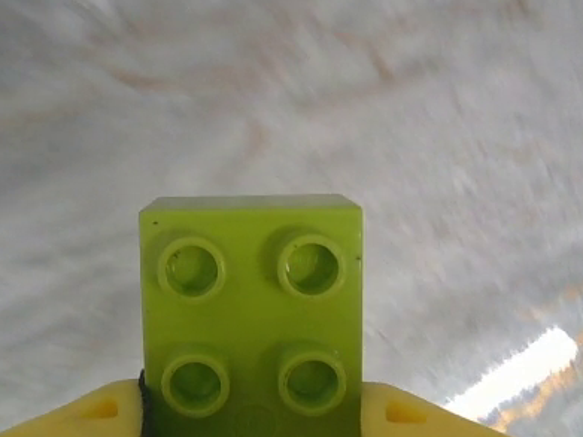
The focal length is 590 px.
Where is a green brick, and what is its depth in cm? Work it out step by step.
Location: (251, 278)
Opposite edges: (145, 376), (361, 376)
Span in pixels = 361 - 145 = 216 px
Actual span: about 3.1 cm
Depth = focal length * actual span / span in pixels = 590 * 3.1 / 216 = 8.5 cm
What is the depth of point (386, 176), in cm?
18.8
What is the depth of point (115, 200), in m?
0.187
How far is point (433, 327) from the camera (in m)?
0.184
